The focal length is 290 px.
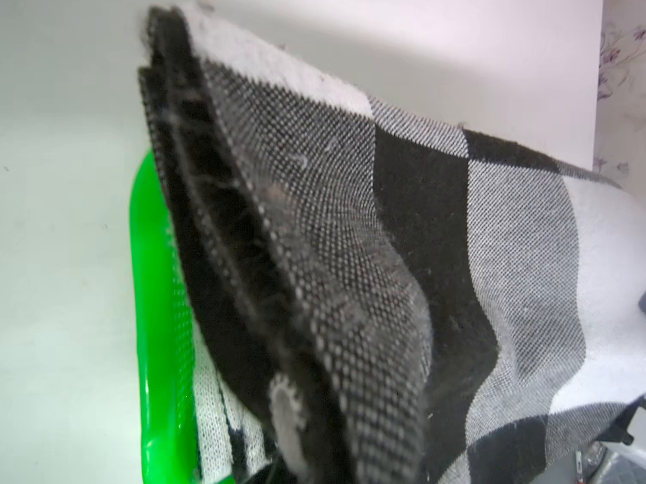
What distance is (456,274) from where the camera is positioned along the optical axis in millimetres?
140

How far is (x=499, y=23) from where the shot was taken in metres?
0.36

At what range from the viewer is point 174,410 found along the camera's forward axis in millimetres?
188

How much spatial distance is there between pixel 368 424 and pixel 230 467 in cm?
20.4

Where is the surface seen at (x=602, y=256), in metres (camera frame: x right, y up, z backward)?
(0.173, -0.009, -0.167)

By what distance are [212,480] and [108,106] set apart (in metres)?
0.26

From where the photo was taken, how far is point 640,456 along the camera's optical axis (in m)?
0.30

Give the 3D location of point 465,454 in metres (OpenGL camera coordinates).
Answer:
(0.077, -0.106, -0.149)

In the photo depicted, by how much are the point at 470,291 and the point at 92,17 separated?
0.30 metres

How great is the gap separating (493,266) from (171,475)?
0.23m

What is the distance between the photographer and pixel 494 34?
1.184 feet

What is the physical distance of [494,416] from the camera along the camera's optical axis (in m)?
0.16

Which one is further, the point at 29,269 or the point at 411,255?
the point at 29,269

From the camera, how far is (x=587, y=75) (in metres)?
0.45

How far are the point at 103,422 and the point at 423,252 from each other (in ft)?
0.95

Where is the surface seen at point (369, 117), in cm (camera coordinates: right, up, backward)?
(1.8, 4.3, -10.6)

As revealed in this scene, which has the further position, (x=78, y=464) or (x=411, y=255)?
(x=78, y=464)

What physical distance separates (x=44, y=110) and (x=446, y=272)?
27.9 centimetres

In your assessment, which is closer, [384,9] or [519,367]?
[519,367]

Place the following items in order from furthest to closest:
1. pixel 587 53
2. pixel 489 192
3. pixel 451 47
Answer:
pixel 587 53 > pixel 451 47 > pixel 489 192

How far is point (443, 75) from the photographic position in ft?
1.10

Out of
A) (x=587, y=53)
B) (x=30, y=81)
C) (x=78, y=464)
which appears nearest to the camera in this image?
(x=30, y=81)

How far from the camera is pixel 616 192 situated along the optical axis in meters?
0.17
